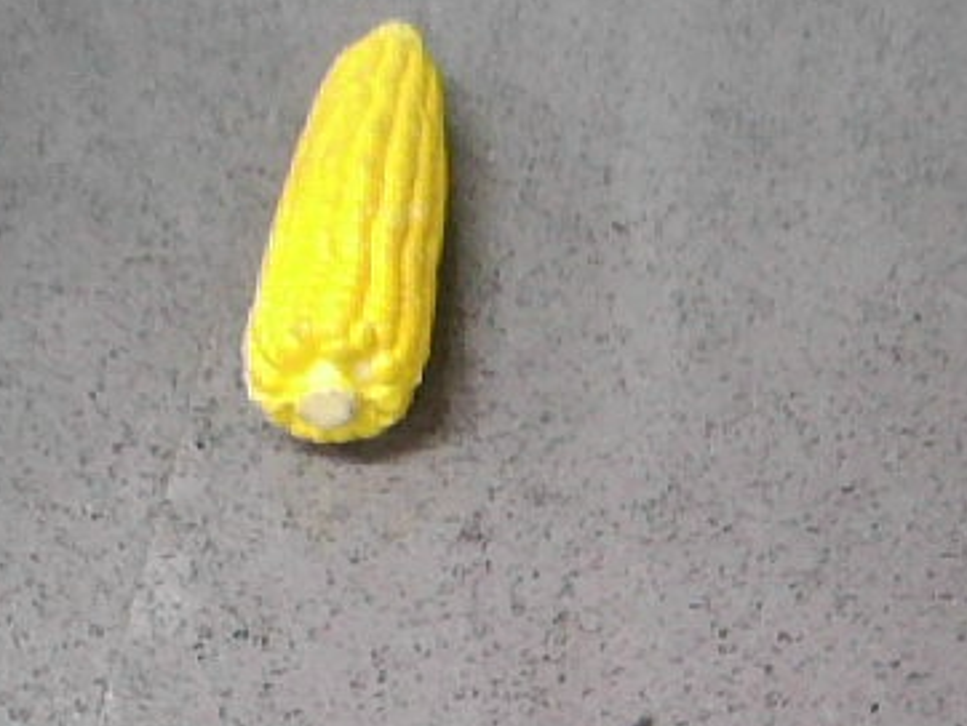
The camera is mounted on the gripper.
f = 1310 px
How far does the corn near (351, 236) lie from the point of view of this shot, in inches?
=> Approximately 13.8 in.
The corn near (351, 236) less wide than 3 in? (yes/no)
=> yes
